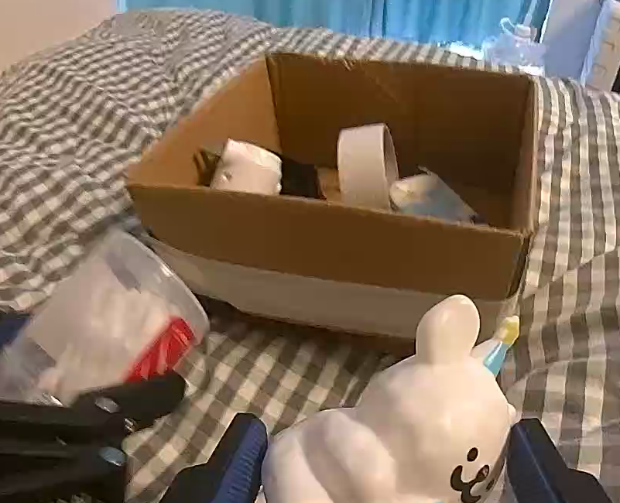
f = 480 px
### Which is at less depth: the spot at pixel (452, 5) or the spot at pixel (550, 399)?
The nearer one is the spot at pixel (550, 399).

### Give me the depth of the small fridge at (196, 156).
I can't find the small fridge in this picture.

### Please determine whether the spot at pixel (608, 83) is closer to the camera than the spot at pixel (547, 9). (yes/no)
Yes

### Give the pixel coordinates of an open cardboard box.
(327, 244)

